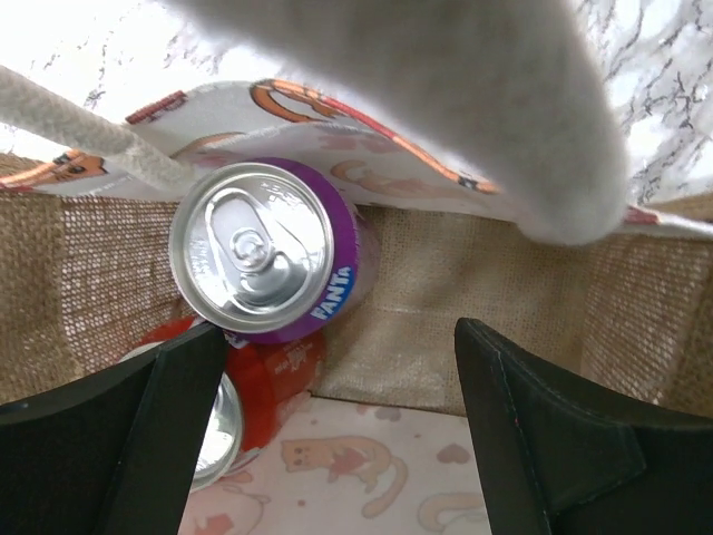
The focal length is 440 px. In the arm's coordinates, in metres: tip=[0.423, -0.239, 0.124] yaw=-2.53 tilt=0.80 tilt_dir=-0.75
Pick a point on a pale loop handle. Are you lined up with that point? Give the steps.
Pale loop handle: pixel (30, 108)
Where the gripper would land if it went straight down: (384, 287)
Error right in the picture ~ -0.042 m
Error up in the picture ~ 0.056 m
Picture right, in the arm's axes = (cos(yaw), sin(yaw)) = (cos(-2.53), sin(-2.53)) = (-0.819, -0.574)
Picture up, in the arm's axes = (-sin(yaw), cos(yaw)) = (0.574, -0.819)
Move = error right * picture right + error up * picture up = -0.042 * (-0.819, -0.574) + 0.056 * (0.574, -0.819) = (0.067, -0.022) m
New position = tip + move = (0.423, -0.239) + (0.067, -0.022) = (0.490, -0.261) m
Length of the move = sqrt(0.067**2 + (-0.022)**2) = 0.071 m
Lined up (within 0.02 m)? 0.071 >= 0.02, so no
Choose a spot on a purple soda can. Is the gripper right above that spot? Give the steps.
Purple soda can: pixel (273, 253)
Where the gripper would land if it went straight down: (384, 287)
Error right in the picture ~ -0.019 m
Error up in the picture ~ 0.025 m
Picture right, in the arm's axes = (cos(yaw), sin(yaw)) = (cos(-2.53), sin(-2.53)) = (-0.819, -0.574)
Picture up, in the arm's axes = (-sin(yaw), cos(yaw)) = (0.574, -0.819)
Move = error right * picture right + error up * picture up = -0.019 * (-0.819, -0.574) + 0.025 * (0.574, -0.819) = (0.030, -0.010) m
New position = tip + move = (0.423, -0.239) + (0.030, -0.010) = (0.453, -0.249) m
Length of the move = sqrt(0.030**2 + (-0.010)**2) = 0.032 m
Lined up (within 0.02 m)? 0.032 >= 0.02, so no
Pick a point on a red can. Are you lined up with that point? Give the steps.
Red can: pixel (273, 376)
Where the gripper would land if it went straight down: (384, 287)
Error right in the picture ~ -0.030 m
Error up in the picture ~ -0.024 m
Picture right, in the arm's axes = (cos(yaw), sin(yaw)) = (cos(-2.53), sin(-2.53)) = (-0.819, -0.574)
Picture up, in the arm's axes = (-sin(yaw), cos(yaw)) = (0.574, -0.819)
Move = error right * picture right + error up * picture up = -0.030 * (-0.819, -0.574) + (-0.024) * (0.574, -0.819) = (0.011, 0.037) m
New position = tip + move = (0.423, -0.239) + (0.011, 0.037) = (0.434, -0.202) m
Length of the move = sqrt(0.011**2 + 0.037**2) = 0.039 m
Lined up (within 0.02 m)? 0.039 >= 0.02, so no
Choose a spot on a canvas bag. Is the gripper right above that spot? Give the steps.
Canvas bag: pixel (617, 311)
Where the gripper would land if it went straight down: (384, 287)
Error right in the picture ~ 0.094 m
Error up in the picture ~ 0.005 m (measured in the arm's xy plane; from this camera angle, the point appears below the landing spot)
Picture right, in the arm's axes = (cos(yaw), sin(yaw)) = (cos(-2.53), sin(-2.53)) = (-0.819, -0.574)
Picture up, in the arm's axes = (-sin(yaw), cos(yaw)) = (0.574, -0.819)
Move = error right * picture right + error up * picture up = 0.094 * (-0.819, -0.574) + 0.005 * (0.574, -0.819) = (-0.074, -0.058) m
New position = tip + move = (0.423, -0.239) + (-0.074, -0.058) = (0.349, -0.297) m
Length of the move = sqrt((-0.074)**2 + (-0.058)**2) = 0.094 m
Lined up (within 0.02 m)? 0.094 >= 0.02, so no
